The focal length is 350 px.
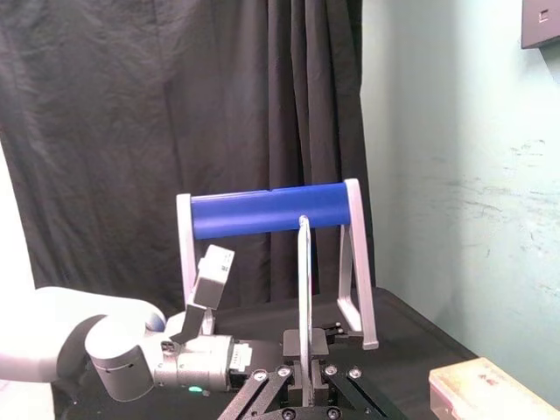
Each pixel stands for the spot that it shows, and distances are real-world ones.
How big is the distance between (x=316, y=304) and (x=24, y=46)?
4.546ft

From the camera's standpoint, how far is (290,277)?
111.5 centimetres

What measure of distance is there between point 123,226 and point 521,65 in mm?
1287

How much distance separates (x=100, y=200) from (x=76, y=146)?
216 mm

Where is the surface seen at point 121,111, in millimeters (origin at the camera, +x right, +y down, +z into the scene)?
(-581, -373, 1227)

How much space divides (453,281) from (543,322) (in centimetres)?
27.4

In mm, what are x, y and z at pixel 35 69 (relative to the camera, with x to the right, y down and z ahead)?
(-909, -536, 1251)

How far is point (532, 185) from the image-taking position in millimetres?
698

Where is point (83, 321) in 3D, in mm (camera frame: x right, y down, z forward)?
(-225, 120, 385)

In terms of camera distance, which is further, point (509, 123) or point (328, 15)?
point (328, 15)

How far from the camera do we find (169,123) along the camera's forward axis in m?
1.22

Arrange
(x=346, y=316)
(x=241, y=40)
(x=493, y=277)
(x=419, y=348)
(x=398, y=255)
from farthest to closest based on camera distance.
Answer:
1. (x=398, y=255)
2. (x=241, y=40)
3. (x=493, y=277)
4. (x=346, y=316)
5. (x=419, y=348)

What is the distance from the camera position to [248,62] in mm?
1125

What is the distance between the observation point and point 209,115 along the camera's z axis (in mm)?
1203

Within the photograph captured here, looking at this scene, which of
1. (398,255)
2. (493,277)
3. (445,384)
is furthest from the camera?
(398,255)

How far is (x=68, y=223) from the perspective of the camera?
1309mm

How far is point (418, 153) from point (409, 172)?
0.08 m

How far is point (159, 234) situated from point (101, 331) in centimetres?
96.6

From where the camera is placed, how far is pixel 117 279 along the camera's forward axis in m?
1.33

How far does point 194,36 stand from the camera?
3.797 ft

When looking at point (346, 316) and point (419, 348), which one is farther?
point (346, 316)

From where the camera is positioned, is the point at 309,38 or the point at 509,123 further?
the point at 309,38

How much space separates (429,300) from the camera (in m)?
1.11
